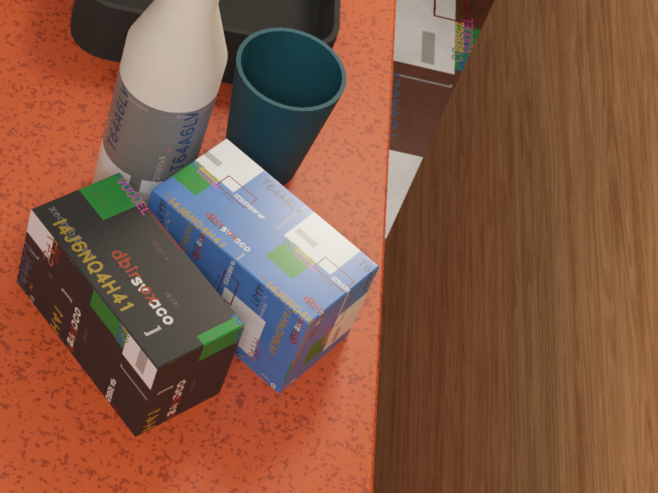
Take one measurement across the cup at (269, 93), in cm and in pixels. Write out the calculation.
Actual span ≈ 6.5 cm
Edges: (235, 73), (322, 125)
Apparent span = √((322 - 235)² + (125 - 73)²) = 101 px
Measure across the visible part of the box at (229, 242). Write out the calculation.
Actual span ≈ 15.0 cm
Edges: (162, 183), (341, 340)
Apparent span = √((341 - 162)² + (340 - 183)²) = 238 px
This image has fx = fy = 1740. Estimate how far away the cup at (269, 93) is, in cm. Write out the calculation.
Distance = focal length · actual span / apparent span = 1740 · 6.5 / 101 = 112.0 cm
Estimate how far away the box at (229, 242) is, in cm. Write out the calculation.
Distance = focal length · actual span / apparent span = 1740 · 15.0 / 238 = 109.7 cm
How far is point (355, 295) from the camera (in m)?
1.04
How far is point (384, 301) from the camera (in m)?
1.68
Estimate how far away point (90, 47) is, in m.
1.18
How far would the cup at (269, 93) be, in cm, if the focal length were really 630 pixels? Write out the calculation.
Distance = focal length · actual span / apparent span = 630 · 6.5 / 101 = 40.5 cm
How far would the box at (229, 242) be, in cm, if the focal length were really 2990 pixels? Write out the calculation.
Distance = focal length · actual span / apparent span = 2990 · 15.0 / 238 = 188.4 cm
